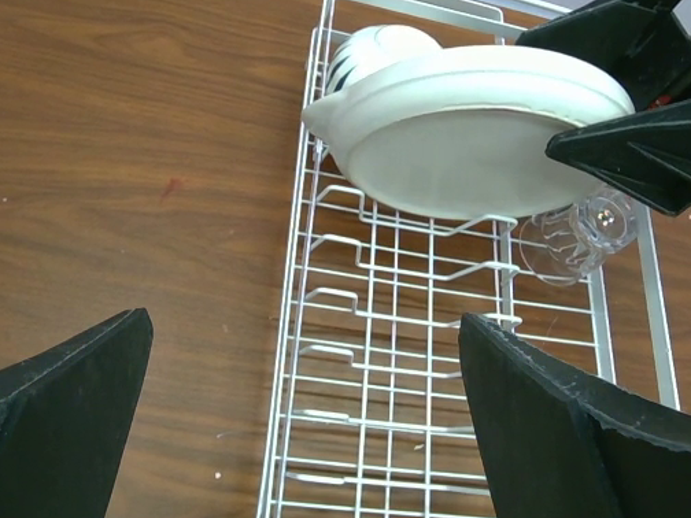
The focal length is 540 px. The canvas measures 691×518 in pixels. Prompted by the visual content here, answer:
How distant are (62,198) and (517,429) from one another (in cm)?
40.4

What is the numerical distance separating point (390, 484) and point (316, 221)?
21.2 cm

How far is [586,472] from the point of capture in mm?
79

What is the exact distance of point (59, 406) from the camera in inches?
3.85

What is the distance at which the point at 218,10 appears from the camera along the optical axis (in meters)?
0.50

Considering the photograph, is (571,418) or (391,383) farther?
(391,383)

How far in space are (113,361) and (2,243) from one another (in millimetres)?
336

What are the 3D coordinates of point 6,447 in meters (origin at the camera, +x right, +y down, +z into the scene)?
(-0.053, 0.029, 0.082)

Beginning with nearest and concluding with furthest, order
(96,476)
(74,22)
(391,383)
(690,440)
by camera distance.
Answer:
(690,440) < (96,476) < (391,383) < (74,22)

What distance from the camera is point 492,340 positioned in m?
0.12

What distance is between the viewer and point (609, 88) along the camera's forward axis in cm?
26.6

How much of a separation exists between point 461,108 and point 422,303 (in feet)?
0.70

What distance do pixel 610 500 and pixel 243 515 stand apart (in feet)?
1.15

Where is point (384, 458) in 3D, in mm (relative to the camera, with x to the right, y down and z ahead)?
(29, 149, 405)

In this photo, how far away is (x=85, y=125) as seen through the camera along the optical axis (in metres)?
0.43

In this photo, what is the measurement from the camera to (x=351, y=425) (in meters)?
0.41

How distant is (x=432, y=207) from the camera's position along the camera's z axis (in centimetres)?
38.1

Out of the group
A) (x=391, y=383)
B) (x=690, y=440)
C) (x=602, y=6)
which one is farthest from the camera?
(x=391, y=383)

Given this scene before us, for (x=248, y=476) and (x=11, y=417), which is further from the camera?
(x=248, y=476)

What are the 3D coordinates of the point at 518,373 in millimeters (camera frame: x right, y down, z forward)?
(33, 22, 104)

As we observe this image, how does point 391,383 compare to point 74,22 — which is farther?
point 74,22

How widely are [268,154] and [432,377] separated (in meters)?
0.23

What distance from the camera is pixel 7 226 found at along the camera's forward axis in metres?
0.39
